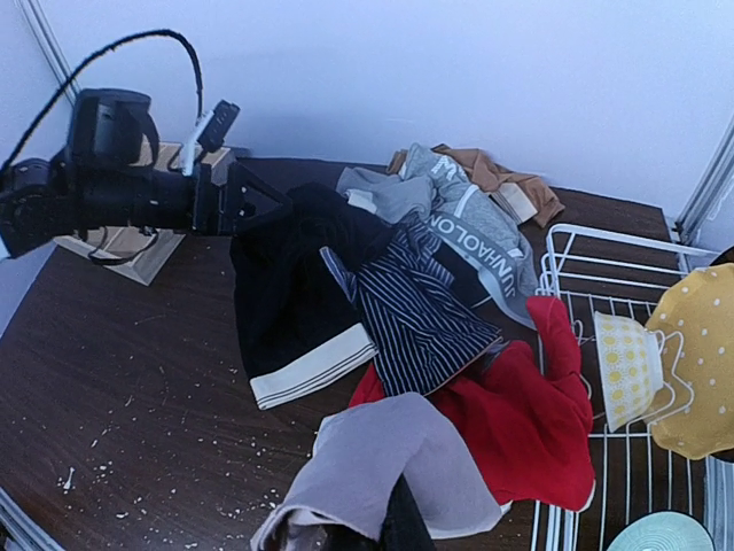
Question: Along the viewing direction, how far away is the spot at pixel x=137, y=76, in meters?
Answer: 0.572

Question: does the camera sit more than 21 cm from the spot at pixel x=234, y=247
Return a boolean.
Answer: true

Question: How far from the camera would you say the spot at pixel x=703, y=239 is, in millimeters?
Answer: 471

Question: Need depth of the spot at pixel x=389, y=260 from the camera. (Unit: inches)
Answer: 17.1

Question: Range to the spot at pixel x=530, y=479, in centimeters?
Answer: 24.0

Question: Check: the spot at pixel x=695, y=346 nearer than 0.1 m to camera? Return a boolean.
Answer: false

